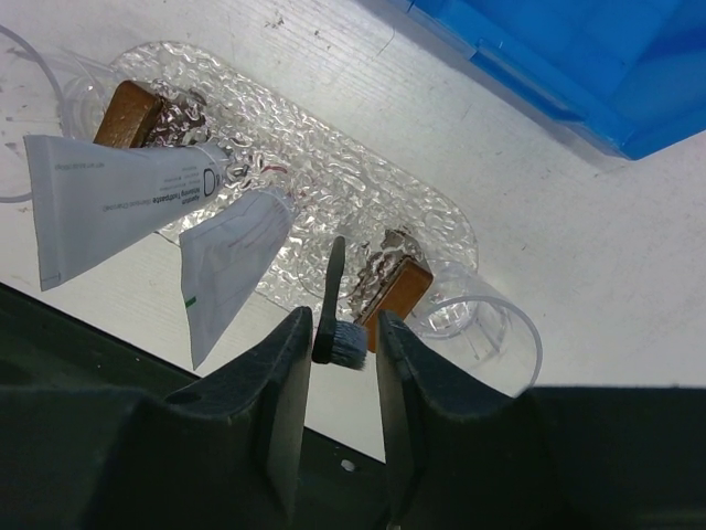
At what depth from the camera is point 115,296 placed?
1.103ft

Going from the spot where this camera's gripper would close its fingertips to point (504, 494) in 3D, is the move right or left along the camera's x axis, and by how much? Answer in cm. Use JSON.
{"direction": "right", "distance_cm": 1.6}

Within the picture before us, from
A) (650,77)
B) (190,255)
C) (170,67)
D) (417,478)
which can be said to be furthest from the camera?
(170,67)

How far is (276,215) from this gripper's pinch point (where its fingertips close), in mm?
95

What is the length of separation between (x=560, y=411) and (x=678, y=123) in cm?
24.5

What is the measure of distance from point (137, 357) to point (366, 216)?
22.1cm

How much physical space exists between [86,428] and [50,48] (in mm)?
340

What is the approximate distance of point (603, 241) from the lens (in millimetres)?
315

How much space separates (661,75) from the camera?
241 mm

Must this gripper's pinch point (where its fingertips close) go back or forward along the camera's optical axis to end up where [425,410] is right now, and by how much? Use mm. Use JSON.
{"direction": "back", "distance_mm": 85}

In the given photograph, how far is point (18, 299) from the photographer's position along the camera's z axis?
33.9cm

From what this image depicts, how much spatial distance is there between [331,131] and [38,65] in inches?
7.76

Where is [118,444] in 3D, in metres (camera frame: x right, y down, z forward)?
(-0.017, 0.013, 0.031)

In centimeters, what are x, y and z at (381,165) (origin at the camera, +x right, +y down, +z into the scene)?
(2.1, -6.8, 30.0)

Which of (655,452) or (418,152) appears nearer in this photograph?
(655,452)

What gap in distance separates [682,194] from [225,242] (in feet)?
1.040

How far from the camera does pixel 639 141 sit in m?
0.233

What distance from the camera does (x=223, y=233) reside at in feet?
0.535

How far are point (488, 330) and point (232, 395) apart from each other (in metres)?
0.290

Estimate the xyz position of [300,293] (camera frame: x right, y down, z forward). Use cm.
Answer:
(-3.8, 2.3, 33.2)

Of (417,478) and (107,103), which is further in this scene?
(107,103)

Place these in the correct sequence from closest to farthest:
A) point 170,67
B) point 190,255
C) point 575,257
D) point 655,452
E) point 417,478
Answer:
1. point 655,452
2. point 417,478
3. point 190,255
4. point 170,67
5. point 575,257

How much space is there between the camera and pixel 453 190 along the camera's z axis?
1.002ft

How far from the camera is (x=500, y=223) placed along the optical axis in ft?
1.024

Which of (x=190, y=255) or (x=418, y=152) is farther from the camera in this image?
(x=418, y=152)

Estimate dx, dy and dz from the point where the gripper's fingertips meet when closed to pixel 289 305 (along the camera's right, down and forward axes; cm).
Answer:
(-4.4, 1.4, 18.7)

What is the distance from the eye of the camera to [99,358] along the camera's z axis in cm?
35.5
